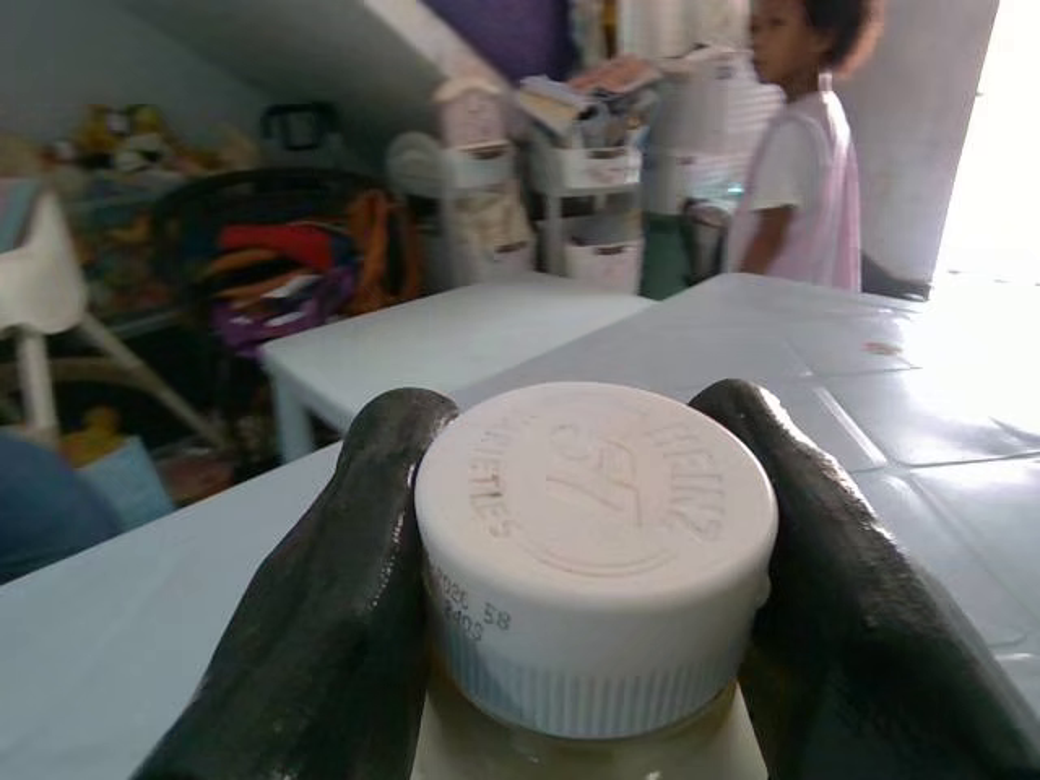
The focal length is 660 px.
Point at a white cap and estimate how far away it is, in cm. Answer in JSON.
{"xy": [597, 520], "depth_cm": 6.2}
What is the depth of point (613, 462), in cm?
7.0
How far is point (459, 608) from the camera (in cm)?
6.1
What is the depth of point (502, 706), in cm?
6.4
